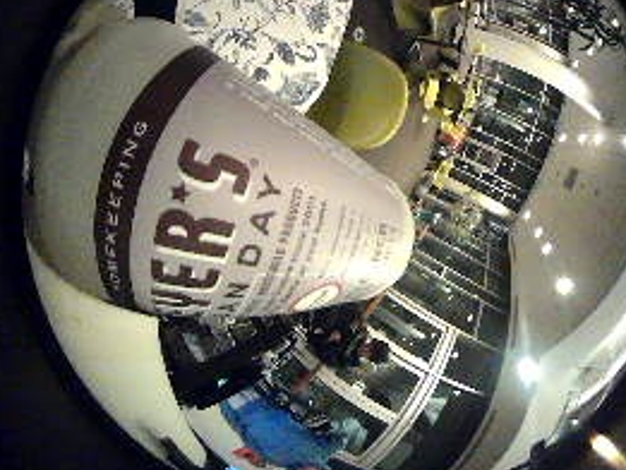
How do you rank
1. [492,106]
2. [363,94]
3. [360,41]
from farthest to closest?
[492,106]
[360,41]
[363,94]

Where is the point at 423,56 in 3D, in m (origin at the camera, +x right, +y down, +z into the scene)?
(1.400, -2.375, 1.369)

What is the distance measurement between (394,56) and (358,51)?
60.46 inches

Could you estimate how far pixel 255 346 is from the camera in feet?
4.00

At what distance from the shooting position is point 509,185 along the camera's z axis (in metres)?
2.64

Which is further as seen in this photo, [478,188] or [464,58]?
[478,188]

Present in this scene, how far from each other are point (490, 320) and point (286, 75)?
471.7 cm

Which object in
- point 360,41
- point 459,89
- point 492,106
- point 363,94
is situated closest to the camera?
point 363,94

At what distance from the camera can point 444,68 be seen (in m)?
1.58

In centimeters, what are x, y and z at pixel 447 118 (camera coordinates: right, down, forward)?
(194.4, -165.2, 182.7)

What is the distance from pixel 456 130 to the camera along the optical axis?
214.3cm

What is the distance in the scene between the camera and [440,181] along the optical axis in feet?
10.68

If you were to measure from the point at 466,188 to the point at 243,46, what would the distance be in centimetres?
473.9

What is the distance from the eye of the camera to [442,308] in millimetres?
3144

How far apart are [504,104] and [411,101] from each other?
3.63 metres

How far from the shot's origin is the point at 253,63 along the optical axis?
24.4 cm

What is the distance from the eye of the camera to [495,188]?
9.522ft

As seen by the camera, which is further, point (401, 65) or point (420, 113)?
point (420, 113)

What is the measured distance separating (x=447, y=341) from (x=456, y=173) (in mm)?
3881

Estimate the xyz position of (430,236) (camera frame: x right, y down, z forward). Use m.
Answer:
(2.816, 0.144, 3.885)

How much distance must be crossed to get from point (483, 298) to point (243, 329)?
4.22 meters

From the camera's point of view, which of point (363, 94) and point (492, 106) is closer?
point (363, 94)

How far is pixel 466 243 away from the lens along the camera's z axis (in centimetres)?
361.6
